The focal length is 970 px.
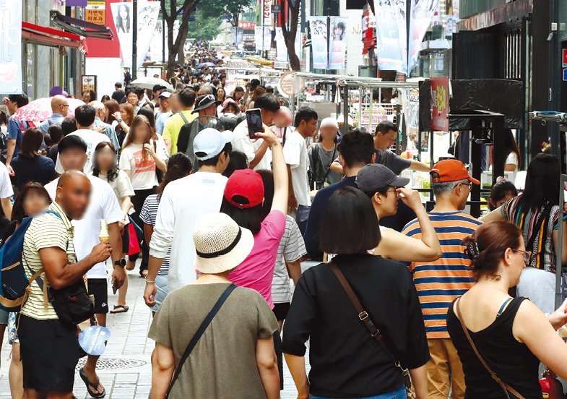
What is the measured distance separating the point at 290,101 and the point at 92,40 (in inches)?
987

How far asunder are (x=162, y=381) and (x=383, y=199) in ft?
6.61

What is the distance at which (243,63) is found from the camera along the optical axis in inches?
1704

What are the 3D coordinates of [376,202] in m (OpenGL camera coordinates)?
(0.56, -0.02, -5.83)

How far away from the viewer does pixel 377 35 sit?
1722 cm

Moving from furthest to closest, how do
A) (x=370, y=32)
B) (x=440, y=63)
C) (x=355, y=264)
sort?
(x=370, y=32) → (x=440, y=63) → (x=355, y=264)

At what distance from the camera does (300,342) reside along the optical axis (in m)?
4.32

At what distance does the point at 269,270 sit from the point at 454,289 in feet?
4.00

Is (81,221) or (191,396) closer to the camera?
(191,396)

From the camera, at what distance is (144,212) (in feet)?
31.3

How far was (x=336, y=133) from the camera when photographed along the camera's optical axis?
37.8 ft

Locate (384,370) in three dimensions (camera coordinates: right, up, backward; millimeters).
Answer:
(447, -756, -4301)

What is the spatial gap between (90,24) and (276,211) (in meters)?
32.7

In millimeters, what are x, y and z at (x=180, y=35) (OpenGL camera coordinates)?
(-5492, 8698, -51688)

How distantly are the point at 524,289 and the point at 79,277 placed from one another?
2.71 metres

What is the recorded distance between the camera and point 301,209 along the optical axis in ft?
31.9

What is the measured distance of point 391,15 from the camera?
17.0 metres

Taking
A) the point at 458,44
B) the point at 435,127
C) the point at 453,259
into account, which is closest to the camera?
the point at 453,259

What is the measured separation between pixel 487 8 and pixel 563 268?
439 inches

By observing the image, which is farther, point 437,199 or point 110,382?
point 110,382

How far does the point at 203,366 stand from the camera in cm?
430

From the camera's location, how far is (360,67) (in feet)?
148

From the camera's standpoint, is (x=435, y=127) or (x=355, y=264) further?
(x=435, y=127)
